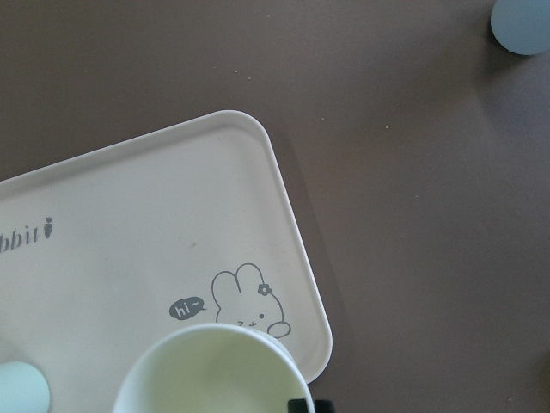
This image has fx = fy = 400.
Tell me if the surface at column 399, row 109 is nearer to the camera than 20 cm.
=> no
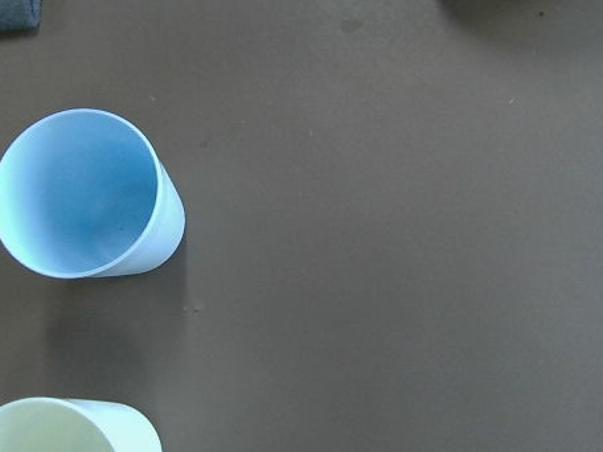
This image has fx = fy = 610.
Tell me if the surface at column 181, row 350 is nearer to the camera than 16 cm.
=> no
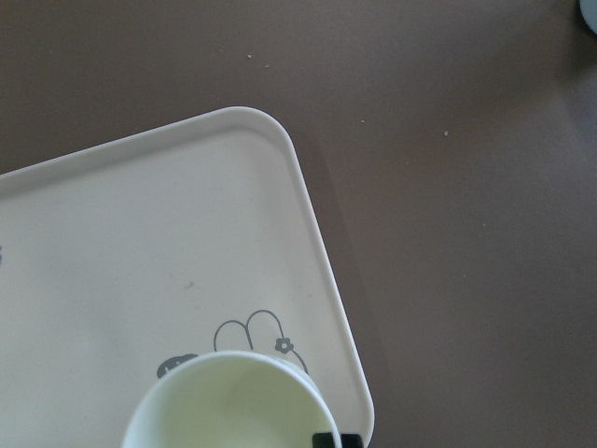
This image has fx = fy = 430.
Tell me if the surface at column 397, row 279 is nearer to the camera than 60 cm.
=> yes
